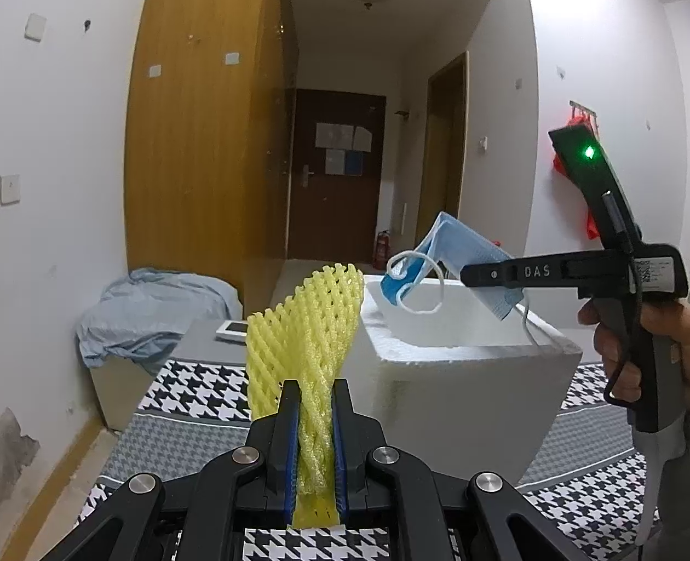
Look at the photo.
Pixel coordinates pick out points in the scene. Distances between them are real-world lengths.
The direct distance between the spot at column 326, row 389 and the spot at column 538, row 109 works out to 1.7 m.
Seen from the camera, the spot at column 172, row 129 lies further off than the spot at column 255, row 502 by about 1.1 m.
The distance between the lens and the spot at column 577, row 325 is 1.6 m.
The spot at column 172, row 129 and the spot at column 367, row 152 sit about 2.8 m from each other.
